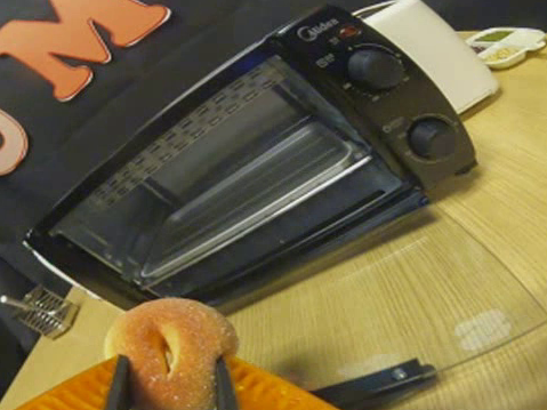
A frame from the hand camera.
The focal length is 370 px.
**Who is nearer to the camera, point (9,284) or point (401,185)? Tell me briefly.**
Point (401,185), it seems.

**Who is nearer to the camera, point (34,364) or point (50,18)? Tell me briefly.**
Point (34,364), it seems.

**Who is nearer to the camera, point (376,137) or point (66,219)? Tell me briefly.**
Point (376,137), it seems.

**depth of point (9,103)
Roughly is fine. Tell me briefly.**
Close to 80 cm.

**Straight-line distance, point (401,185) to point (66,219)? Roughly is fine. Answer in a sentence.**
My estimate is 29 cm.

